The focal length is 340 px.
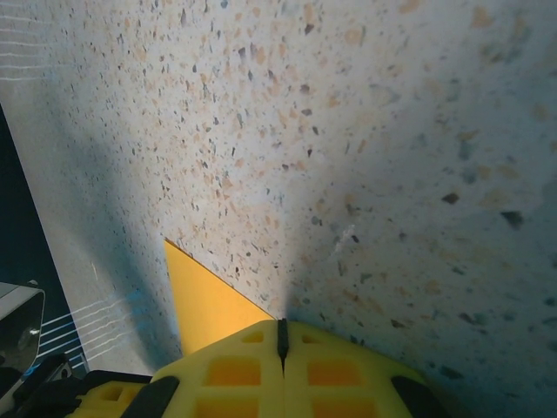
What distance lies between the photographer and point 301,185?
7.5 cm

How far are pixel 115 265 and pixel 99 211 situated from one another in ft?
0.126

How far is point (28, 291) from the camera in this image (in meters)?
0.159

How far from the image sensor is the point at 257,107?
7.9 centimetres

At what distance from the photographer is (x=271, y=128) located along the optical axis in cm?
7.7

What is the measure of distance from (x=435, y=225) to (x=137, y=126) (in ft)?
0.397

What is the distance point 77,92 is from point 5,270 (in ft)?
1.795

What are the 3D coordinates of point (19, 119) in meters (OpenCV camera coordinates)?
(-0.304, -0.108, 0.393)

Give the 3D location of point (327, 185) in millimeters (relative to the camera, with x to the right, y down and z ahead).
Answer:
(10, -5, 70)

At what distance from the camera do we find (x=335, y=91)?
0.203ft

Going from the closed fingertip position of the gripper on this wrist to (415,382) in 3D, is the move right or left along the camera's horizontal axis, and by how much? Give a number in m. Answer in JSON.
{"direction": "right", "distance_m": 0.023}

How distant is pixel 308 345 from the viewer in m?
0.075

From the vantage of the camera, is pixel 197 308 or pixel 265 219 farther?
pixel 197 308

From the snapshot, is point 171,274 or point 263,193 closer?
point 263,193

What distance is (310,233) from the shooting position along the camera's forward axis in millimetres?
77

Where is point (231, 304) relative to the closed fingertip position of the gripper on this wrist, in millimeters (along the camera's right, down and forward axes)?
(-18, -3, 24)

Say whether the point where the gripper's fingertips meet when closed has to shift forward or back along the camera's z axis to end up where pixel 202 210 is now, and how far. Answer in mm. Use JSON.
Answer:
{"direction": "forward", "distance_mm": 20}

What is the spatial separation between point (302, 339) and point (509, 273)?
0.046 m

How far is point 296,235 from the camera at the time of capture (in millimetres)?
81

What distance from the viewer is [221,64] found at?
0.084 meters

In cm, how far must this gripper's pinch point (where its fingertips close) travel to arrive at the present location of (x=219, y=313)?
4.1

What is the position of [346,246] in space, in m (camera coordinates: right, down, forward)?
(0.014, 0.007, 0.070)

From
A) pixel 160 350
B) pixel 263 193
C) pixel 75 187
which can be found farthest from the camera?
pixel 75 187

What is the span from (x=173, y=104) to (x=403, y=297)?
3.46 inches

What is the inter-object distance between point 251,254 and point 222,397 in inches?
1.80

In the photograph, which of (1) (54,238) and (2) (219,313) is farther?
(1) (54,238)

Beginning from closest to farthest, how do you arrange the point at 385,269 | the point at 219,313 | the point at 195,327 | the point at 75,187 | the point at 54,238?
the point at 385,269 → the point at 219,313 → the point at 195,327 → the point at 75,187 → the point at 54,238
